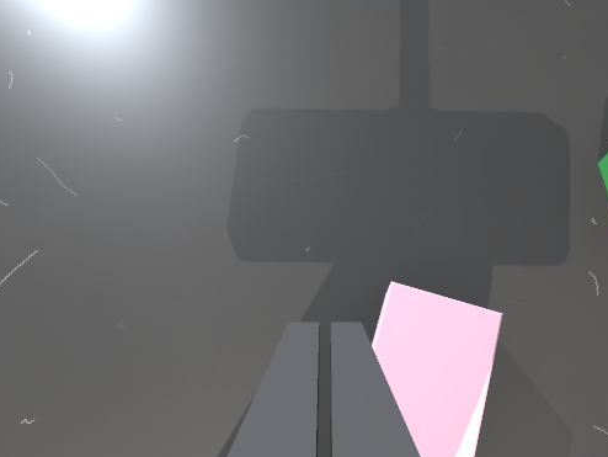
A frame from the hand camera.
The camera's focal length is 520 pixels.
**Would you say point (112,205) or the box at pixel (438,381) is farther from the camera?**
Point (112,205)

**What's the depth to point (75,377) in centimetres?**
25.4 centimetres

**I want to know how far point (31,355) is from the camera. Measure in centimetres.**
25.9 centimetres

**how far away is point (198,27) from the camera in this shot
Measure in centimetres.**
32.4 centimetres

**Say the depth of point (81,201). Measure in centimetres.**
28.7 centimetres

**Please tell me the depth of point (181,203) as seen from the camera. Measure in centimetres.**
28.3 centimetres

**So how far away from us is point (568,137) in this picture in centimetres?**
28.6 centimetres

